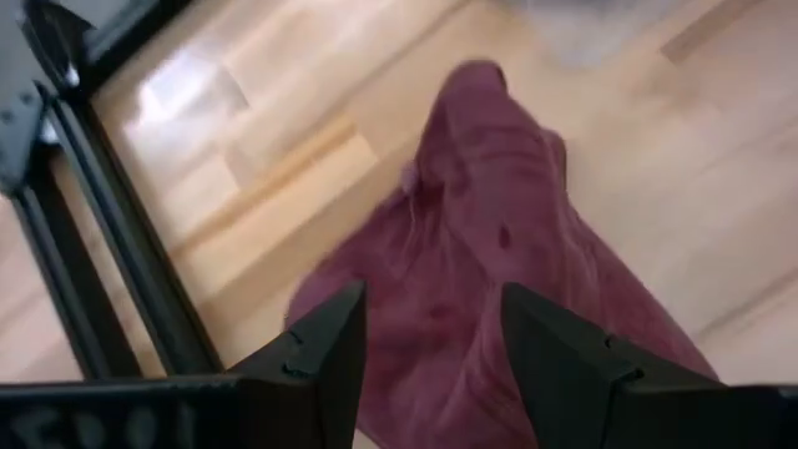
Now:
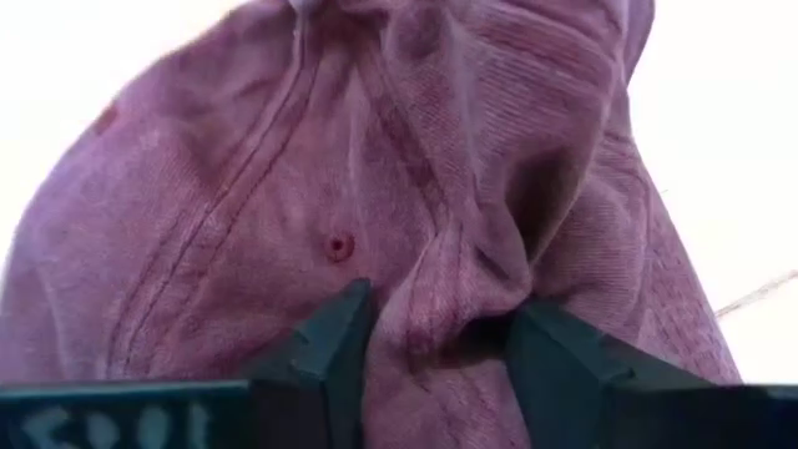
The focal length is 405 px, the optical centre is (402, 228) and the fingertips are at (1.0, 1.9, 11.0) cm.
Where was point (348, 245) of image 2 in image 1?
[444, 317]
